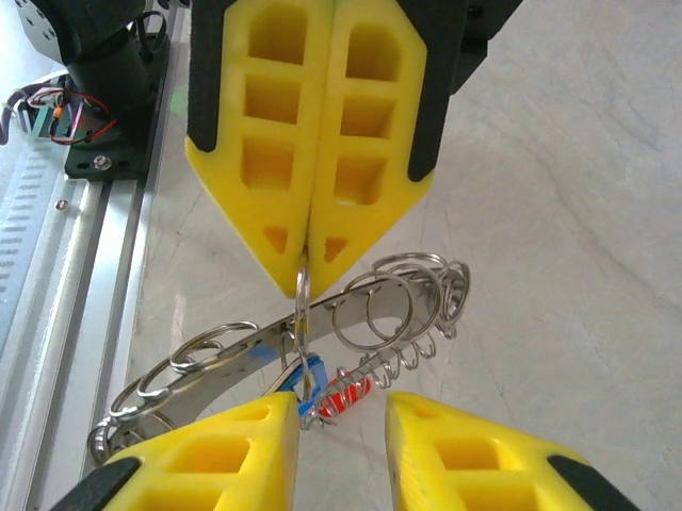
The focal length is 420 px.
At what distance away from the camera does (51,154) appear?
379 mm

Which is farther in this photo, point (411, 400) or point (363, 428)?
point (363, 428)

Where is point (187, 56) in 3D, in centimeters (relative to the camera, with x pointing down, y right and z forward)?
(-21.6, -16.1, 44.9)

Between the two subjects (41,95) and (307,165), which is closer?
(307,165)

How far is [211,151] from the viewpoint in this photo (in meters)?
0.080

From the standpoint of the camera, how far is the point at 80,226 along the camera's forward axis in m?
0.343

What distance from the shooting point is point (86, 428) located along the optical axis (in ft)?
0.883

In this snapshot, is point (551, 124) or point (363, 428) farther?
point (551, 124)

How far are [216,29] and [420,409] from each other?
80 millimetres

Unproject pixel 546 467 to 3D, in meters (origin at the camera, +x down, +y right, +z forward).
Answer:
(0.031, 0.030, 0.060)

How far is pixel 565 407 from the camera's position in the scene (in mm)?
279

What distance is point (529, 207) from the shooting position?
35.9 centimetres

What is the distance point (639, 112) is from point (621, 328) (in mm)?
247

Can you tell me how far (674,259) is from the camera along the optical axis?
33.6cm

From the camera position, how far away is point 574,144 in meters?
0.395

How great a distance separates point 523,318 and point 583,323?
0.044 metres
